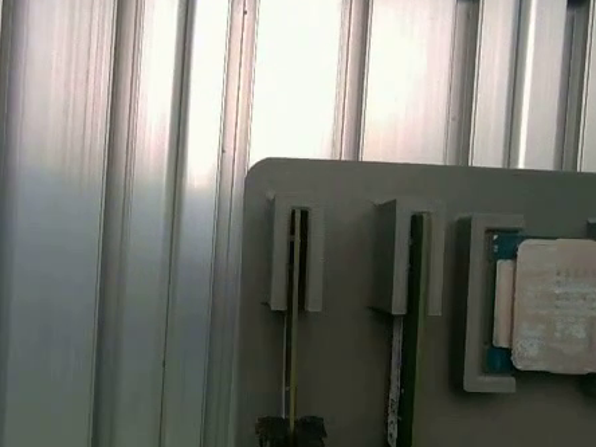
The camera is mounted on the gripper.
> Estimate the true distance between pixel (168, 236) and pixel (250, 316). (in centimetres)
About 4.0 centimetres
> is pixel (541, 438) closer than 10 centimetres to the camera
No
> Need depth of pixel (549, 379) from the camera. (in centimetres)
About 18.6 centimetres
